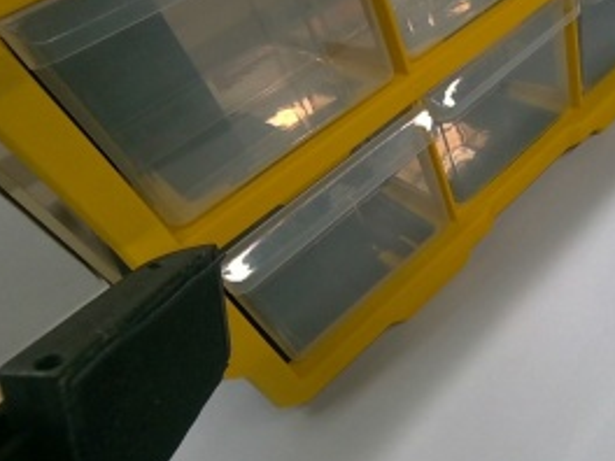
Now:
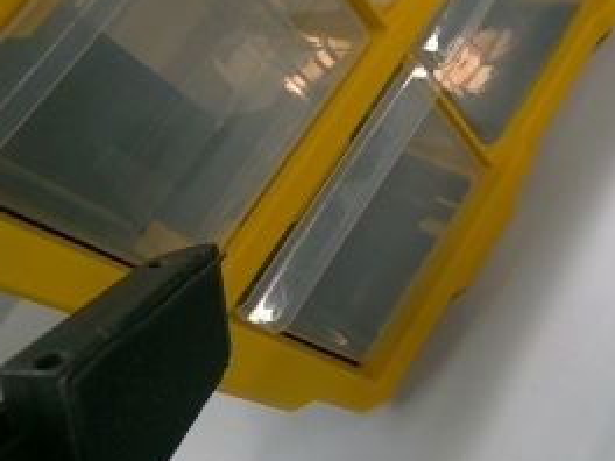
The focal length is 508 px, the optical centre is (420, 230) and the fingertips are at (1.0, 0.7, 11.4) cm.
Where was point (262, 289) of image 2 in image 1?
[240, 249]
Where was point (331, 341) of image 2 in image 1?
[275, 328]
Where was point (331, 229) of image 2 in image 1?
[315, 218]
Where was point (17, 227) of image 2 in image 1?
[63, 115]
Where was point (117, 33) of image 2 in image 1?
[169, 14]
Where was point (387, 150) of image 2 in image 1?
[381, 169]
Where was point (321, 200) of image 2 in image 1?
[313, 192]
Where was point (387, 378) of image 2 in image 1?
[313, 380]
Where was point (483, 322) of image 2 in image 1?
[412, 355]
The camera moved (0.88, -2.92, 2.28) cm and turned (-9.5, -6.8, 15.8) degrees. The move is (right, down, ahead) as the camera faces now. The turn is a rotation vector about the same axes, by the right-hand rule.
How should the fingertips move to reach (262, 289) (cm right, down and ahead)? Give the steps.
Match in image 1: (240, 249)
Lens distortion: small
Corrected for the turn = (240, 249) rotated by (9.5, 6.8, -15.8) degrees = (305, 205)
Disparity in y = 205 - 289 = -84 px
Pixels from centre = 205 - 230 = -25 px
Depth = (focal length * move down - pixels from centre * move ahead) / disparity = (508 * (-2.92) - (-25) * 2.28) / (-84) = (-1483.36 - (-57)) / (-84) = -1426.36 / (-84) = 17.0 cm
Right of the camera = (x - centre x) * depth / focal length = (262 - 420) * 17.0 / 508 = -5.3 cm
Down from the camera = (y - centre y) * depth / focal length = (289 - 230) * 17.0 / 508 = 2.0 cm
Offset = (right, down, depth) - fingertips = (-5.3, 2.0, 17.0) - (1.0, 0.7, 11.4) = (-6.3, 1.3, 5.6) cm
Is that point where the fingertips would close? no
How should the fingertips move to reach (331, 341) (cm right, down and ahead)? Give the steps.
Match in image 1: (275, 328)
Lens distortion: small
Corrected for the turn = (275, 328) rotated by (9.5, 6.8, -15.8) degrees = (359, 268)
Disparity in y = 268 - 341 = -73 px
Pixels from centre = 268 - 230 = 38 px
Depth = (focal length * move down - pixels from centre * move ahead) / disparity = (508 * (-2.92) - 38 * 2.28) / (-73) = (-1483.36 - 86.64) / (-73) = -1570 / (-73) = 21.5 cm
Right of the camera = (x - centre x) * depth / focal length = (331 - 420) * 21.5 / 508 = -3.8 cm
Down from the camera = (y - centre y) * depth / focal length = (341 - 230) * 21.5 / 508 = 4.7 cm
Offset = (right, down, depth) - fingertips = (-3.8, 4.7, 21.5) - (1.0, 0.7, 11.4) = (-4.8, 4.0, 10.1) cm
Is that point where the fingertips would close? no
